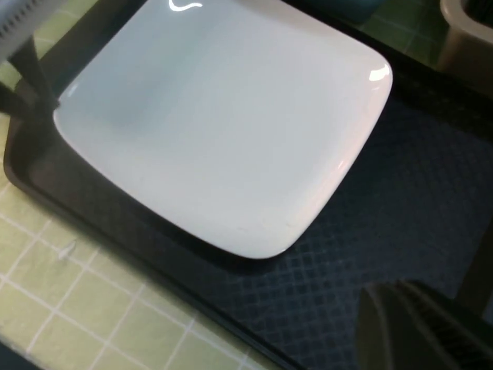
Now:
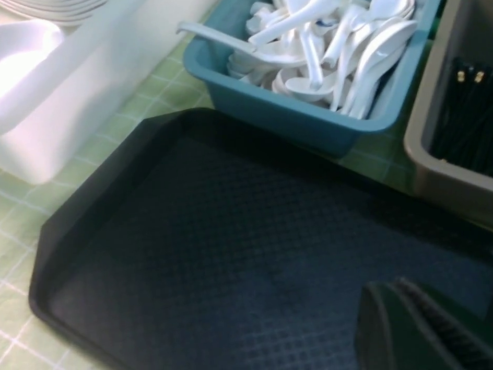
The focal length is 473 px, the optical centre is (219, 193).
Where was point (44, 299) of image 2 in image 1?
[21, 167]
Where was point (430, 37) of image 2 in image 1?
out of view
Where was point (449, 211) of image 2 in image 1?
[476, 90]
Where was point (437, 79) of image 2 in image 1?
out of view
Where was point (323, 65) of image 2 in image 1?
out of view
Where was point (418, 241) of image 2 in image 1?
[436, 121]
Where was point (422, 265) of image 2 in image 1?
[438, 147]
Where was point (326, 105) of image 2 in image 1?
out of view
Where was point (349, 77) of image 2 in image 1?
out of view
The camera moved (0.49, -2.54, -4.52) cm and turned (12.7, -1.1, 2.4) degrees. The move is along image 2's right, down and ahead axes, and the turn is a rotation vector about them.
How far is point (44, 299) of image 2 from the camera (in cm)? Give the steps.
Same point in image 1: (21, 167)
Lens distortion: small
Corrected for the turn = (21, 167) rotated by (-12.7, 1.1, -2.4) degrees = (30, 281)
Parallax in y = 281 − 299 = -18 px
Pixels from centre = 281 − 193 = 88 px
Depth = (focal length × move down − pixels from centre × move ahead) ÷ parallax = (473 × (-2.54) − 88 × (-4.52)) ÷ (-18) = (-1201.42 − (-397.76)) ÷ (-18) = -803.66 ÷ (-18) = 44.6 cm
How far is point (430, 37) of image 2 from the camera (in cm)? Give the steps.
Same point in image 1: out of view, so can't triangulate
Depth ≈ 60.7 cm
